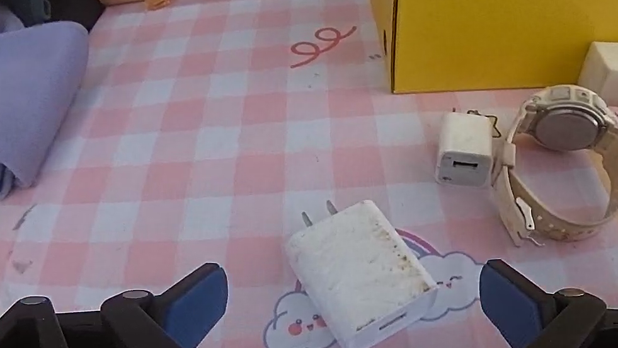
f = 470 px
If this photo were mirrored by mistake, on which side of the cream watch at (566, 161) would the big white charger at (361, 278) appear, left or right? -> Right.
Moving your eyes upward from the bottom of the picture, which do you hit first: the big white charger at (361, 278) or the small white plug at (465, 149)? -> The big white charger.
If the photo is rotated 90 degrees clockwise, which ends up farther left: the big white charger at (361, 278) or the cream watch at (566, 161)? -> The big white charger.
Tracing a straight line with your finger from the cream watch at (566, 161) toward the big white charger at (361, 278), do you move right or left? -> Left.
